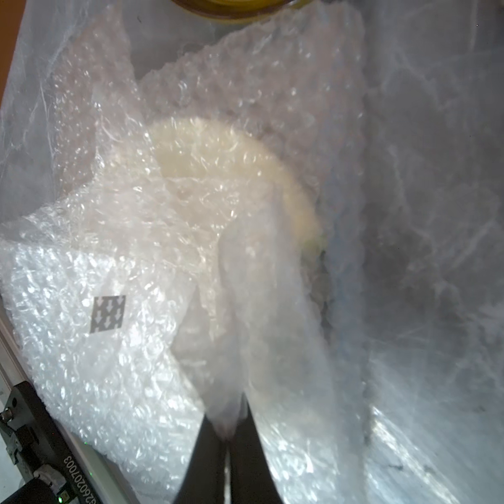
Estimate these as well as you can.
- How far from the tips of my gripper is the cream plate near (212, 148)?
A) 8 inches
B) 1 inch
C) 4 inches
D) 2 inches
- C
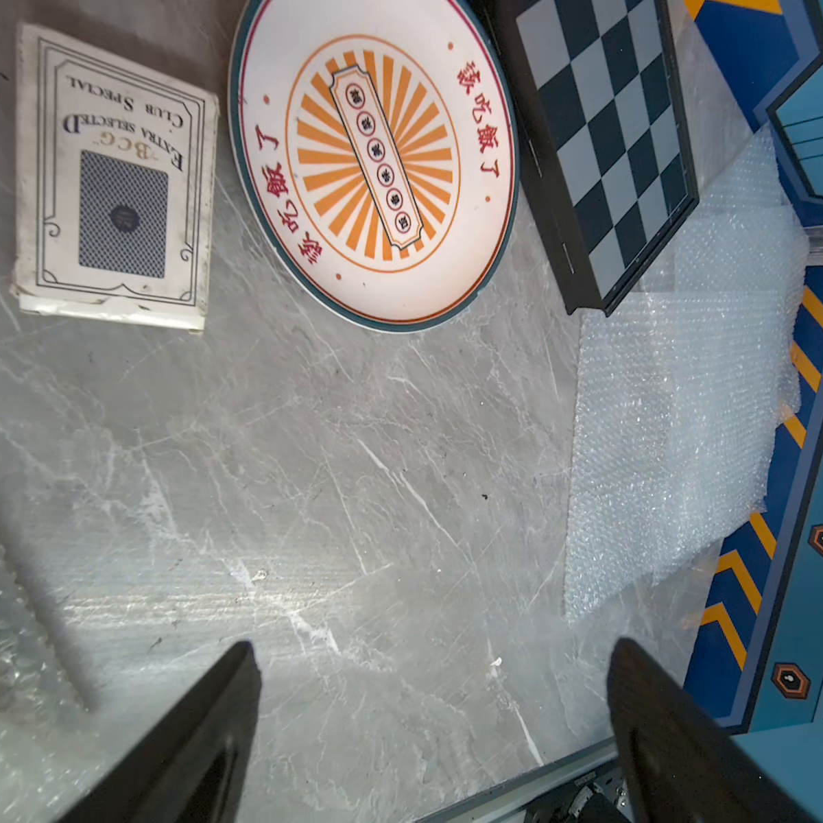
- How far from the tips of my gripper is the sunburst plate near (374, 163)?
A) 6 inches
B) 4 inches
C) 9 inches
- C
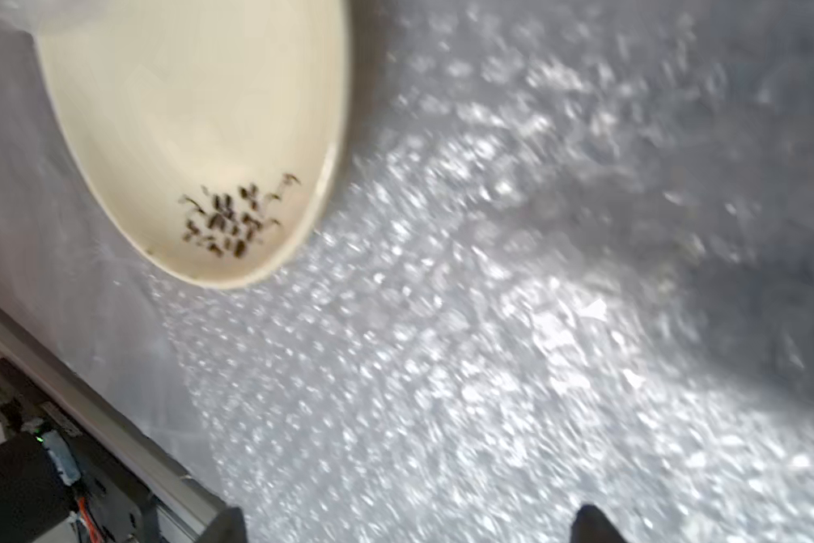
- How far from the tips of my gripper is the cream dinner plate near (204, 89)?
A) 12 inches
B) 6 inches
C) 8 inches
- B
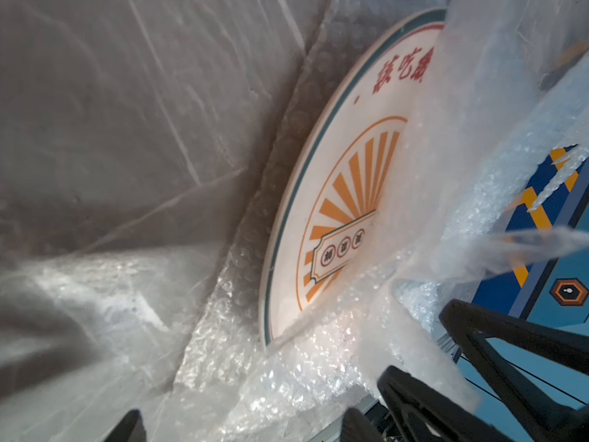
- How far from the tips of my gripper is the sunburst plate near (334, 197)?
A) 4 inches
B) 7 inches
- A
